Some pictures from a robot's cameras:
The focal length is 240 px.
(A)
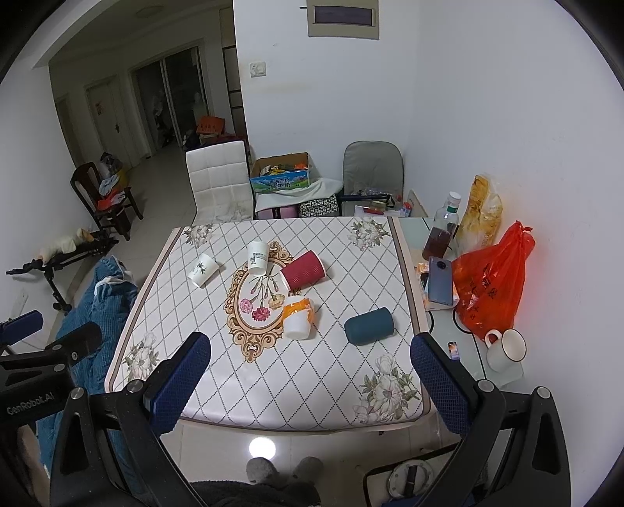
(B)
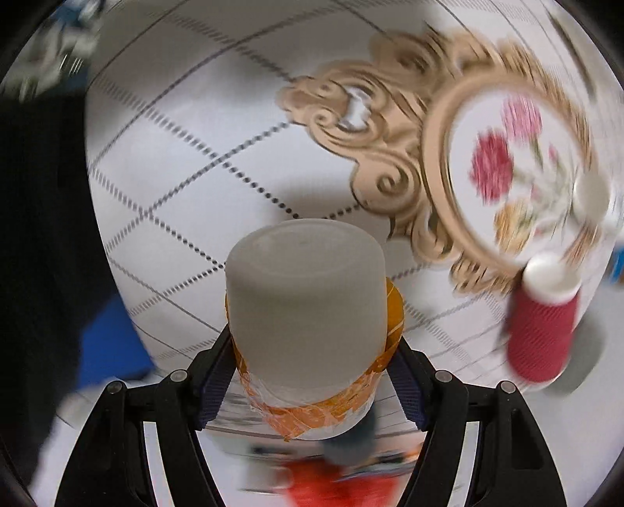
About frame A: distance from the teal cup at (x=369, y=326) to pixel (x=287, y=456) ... 86.5 centimetres
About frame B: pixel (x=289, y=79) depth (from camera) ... 10.8 centimetres
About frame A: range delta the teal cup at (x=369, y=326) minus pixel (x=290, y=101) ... -63.8 centimetres
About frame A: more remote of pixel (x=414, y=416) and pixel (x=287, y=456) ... pixel (x=287, y=456)
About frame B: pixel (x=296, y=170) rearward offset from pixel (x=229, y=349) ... 4.7 centimetres
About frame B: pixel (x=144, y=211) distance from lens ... 14.8 centimetres
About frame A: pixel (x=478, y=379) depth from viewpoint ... 43.8 centimetres
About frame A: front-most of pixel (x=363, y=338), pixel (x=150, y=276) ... pixel (x=363, y=338)
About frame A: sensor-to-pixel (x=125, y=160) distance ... 323.4 centimetres
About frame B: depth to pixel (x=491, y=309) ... 20.7 centimetres
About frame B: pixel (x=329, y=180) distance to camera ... 14.3 centimetres
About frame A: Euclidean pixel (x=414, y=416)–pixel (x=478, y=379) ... 20.0 centimetres
